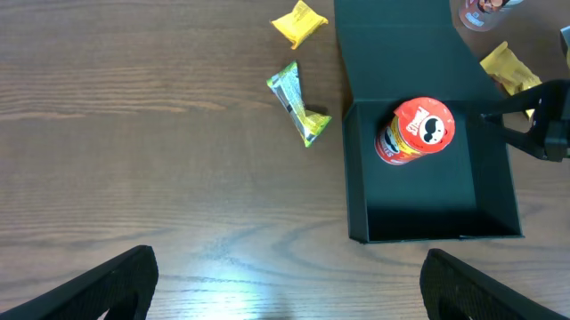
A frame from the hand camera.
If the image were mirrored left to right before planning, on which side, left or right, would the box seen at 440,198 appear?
Left.
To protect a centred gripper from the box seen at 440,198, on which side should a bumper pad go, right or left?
Right.
